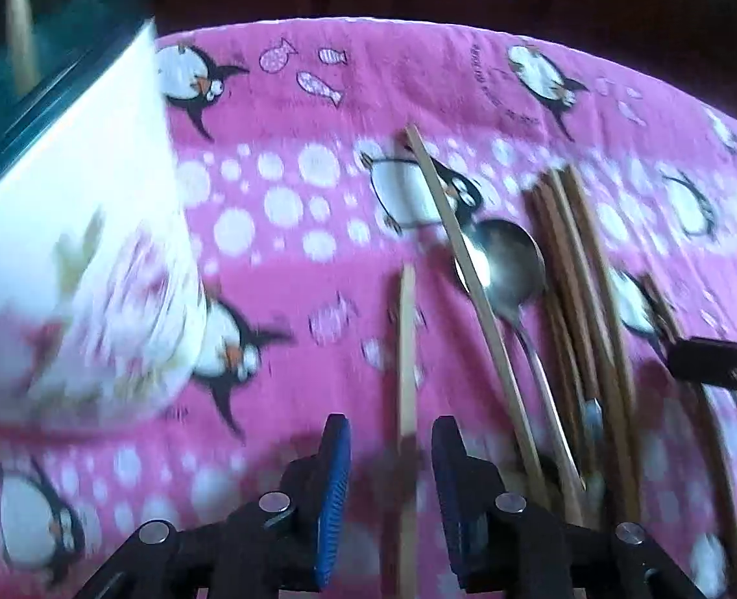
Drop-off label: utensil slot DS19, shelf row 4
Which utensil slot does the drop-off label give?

Slot DS19

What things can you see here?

Wooden sticks, a metal spoon, a white container with a flower design, a pink patterned cloth and a black gripper.

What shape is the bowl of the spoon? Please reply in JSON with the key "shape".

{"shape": "oval"}

Does the point at <313, 351> lie farther from the camera than the point at <231, 197>? Yes or no?

No

Quick one: depth of the metal spoon at <507, 272> (centimeters)?

~16.3cm

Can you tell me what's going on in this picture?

A dark gripper is open around a thin wooden stick on a pink penguin-print cloth, with more sticks, a spoon and a flowered white container nearby.

Which is nearer to us in this shot, the point at <614, 128> or the loose wooden chopstick at <407, 364>?

The loose wooden chopstick at <407, 364>

